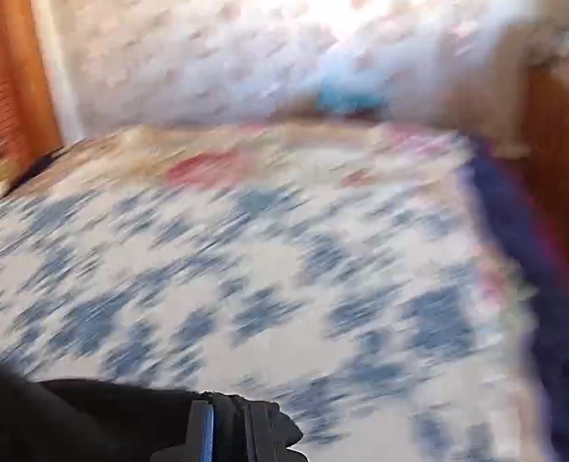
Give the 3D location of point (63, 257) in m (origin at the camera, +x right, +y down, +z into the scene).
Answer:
(-0.209, 0.020, 0.372)

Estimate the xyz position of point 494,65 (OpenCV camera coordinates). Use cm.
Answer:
(98.4, -79.8, 173.6)

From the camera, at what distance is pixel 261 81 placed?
196.0cm

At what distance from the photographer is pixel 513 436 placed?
0.639 feet

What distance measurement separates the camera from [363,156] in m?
1.209

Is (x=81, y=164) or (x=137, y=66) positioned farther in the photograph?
(x=137, y=66)

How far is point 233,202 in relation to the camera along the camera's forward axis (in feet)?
1.418

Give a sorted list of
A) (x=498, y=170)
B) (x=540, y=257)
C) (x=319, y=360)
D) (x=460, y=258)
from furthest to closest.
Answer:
(x=498, y=170) → (x=540, y=257) → (x=460, y=258) → (x=319, y=360)

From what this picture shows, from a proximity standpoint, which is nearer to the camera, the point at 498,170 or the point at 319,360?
the point at 319,360

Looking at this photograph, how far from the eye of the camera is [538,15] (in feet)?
5.154

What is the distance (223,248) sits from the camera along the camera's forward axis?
14.29 inches

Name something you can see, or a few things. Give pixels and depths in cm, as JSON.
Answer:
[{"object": "bed", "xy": [265, 265], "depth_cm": 33.7}]

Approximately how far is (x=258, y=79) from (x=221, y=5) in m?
0.401

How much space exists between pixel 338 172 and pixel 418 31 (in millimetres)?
1077

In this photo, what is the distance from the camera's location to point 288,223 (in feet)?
1.283

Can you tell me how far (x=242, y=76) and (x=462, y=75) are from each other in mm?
1017

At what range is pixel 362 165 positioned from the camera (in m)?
1.152

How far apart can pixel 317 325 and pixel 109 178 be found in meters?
1.099
